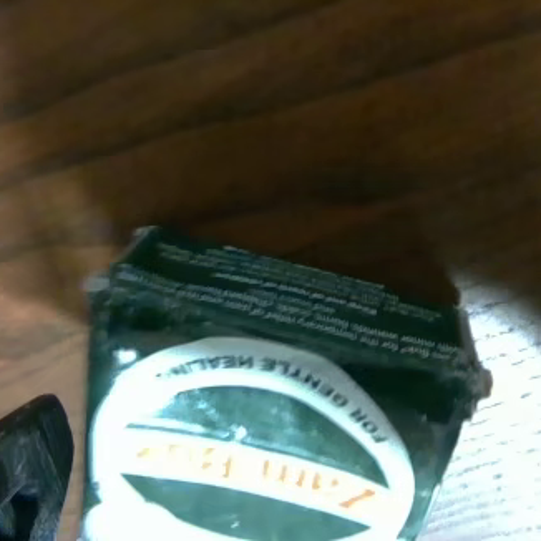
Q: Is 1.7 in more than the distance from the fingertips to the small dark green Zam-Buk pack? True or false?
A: true
